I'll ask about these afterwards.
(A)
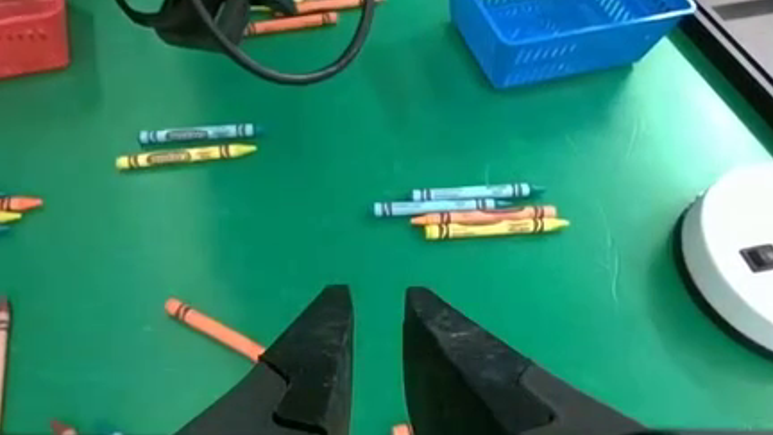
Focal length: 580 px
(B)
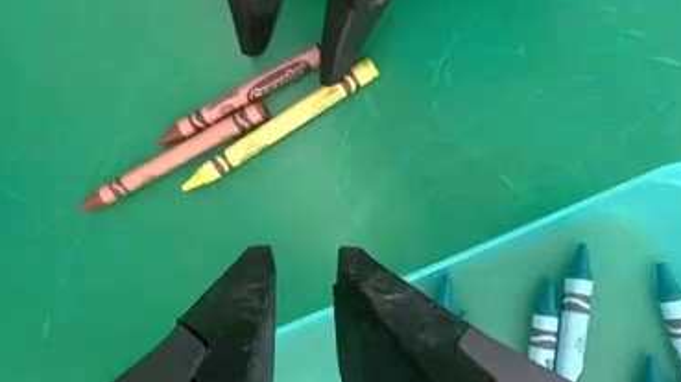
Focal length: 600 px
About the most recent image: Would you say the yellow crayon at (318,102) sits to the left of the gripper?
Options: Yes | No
No
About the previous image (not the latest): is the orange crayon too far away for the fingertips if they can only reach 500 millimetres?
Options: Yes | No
No
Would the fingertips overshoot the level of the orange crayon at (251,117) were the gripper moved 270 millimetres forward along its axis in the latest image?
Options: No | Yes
Yes
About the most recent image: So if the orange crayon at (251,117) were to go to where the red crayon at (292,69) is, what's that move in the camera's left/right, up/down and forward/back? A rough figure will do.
Right by 16 millimetres, up by 19 millimetres and back by 2 millimetres
